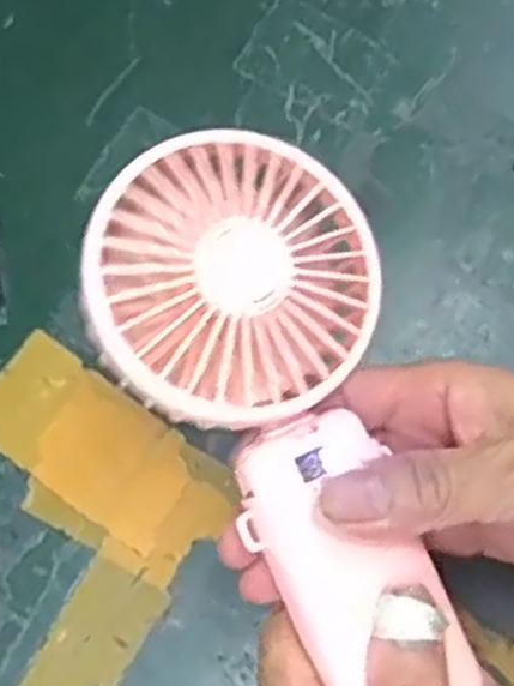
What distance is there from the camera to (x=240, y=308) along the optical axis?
26.7cm

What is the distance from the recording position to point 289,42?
16.20 inches

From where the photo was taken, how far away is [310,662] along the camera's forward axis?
27.4 centimetres

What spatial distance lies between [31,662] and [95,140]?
20.5 cm

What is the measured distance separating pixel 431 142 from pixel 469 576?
0.178 m

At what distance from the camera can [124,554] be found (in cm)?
35.5

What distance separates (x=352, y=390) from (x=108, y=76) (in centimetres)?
19.5

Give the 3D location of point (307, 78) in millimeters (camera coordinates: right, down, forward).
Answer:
(22, -116, 407)

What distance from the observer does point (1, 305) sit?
0.382 metres

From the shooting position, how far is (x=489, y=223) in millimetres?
383

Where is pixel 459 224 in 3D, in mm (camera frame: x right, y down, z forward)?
(83, -49, 382)

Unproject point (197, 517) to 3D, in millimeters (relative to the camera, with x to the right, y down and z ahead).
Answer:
(-22, 64, 359)

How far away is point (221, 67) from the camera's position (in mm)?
410

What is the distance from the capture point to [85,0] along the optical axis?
42.2cm

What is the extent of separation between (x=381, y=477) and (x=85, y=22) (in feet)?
0.858

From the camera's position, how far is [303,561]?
0.892ft
